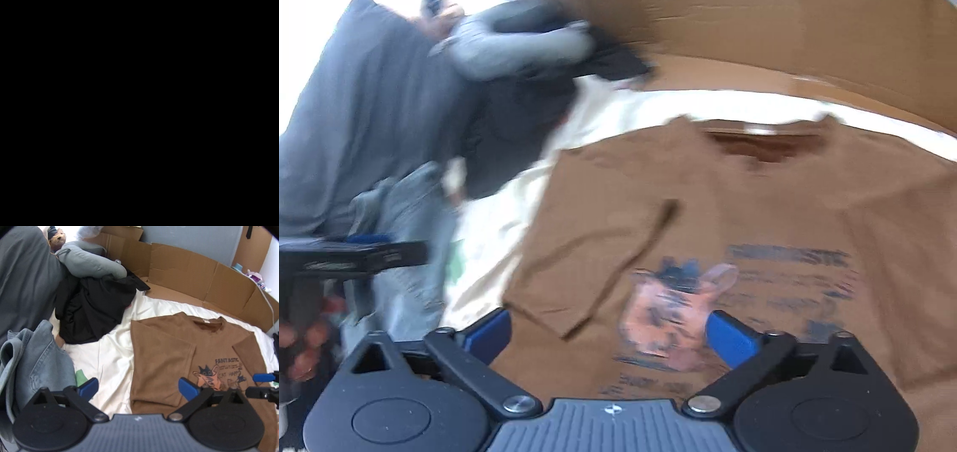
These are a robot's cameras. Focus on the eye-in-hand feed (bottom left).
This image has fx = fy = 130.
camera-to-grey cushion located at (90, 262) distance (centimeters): 30.0
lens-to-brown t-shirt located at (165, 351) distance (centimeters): 32.8
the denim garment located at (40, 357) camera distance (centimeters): 20.0
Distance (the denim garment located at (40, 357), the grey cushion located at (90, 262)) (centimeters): 29.3
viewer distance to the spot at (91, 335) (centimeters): 32.8
